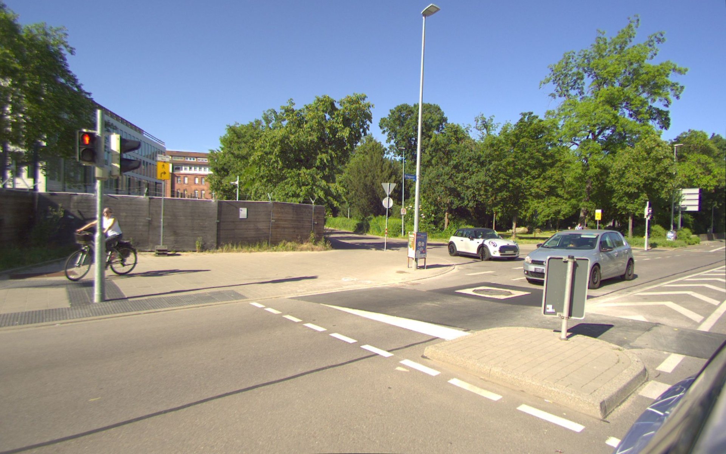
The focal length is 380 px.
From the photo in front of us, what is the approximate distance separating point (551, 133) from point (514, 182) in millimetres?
5395

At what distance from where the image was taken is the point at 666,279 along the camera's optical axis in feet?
35.4

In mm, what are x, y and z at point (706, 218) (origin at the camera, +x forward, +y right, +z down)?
(51928, 48182, -608)

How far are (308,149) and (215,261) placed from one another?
351 inches

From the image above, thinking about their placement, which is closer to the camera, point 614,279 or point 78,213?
point 614,279

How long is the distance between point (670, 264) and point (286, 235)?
53.3ft

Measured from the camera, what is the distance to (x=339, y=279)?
34.0 ft

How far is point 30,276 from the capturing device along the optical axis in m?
8.96

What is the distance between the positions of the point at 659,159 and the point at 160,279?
121ft

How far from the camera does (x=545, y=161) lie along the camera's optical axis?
115 feet

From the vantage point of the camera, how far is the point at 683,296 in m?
8.15

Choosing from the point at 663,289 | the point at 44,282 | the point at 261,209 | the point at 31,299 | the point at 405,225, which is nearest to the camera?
the point at 31,299

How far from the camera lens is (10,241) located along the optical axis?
1174cm

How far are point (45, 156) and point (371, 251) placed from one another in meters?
40.2

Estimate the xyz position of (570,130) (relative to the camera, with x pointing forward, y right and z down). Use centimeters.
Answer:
(3687, 2085, -873)

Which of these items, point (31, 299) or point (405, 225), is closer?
point (31, 299)

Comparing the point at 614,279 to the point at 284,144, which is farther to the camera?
the point at 284,144

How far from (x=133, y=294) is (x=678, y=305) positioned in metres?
10.8

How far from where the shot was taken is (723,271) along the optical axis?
42.3ft

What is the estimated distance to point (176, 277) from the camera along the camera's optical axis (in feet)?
31.6

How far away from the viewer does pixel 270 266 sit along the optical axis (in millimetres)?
12200

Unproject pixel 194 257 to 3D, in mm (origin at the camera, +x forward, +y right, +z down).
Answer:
(13643, -5955, 1215)

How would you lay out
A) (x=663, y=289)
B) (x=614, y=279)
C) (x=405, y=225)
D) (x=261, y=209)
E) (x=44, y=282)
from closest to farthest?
(x=44, y=282), (x=663, y=289), (x=614, y=279), (x=261, y=209), (x=405, y=225)
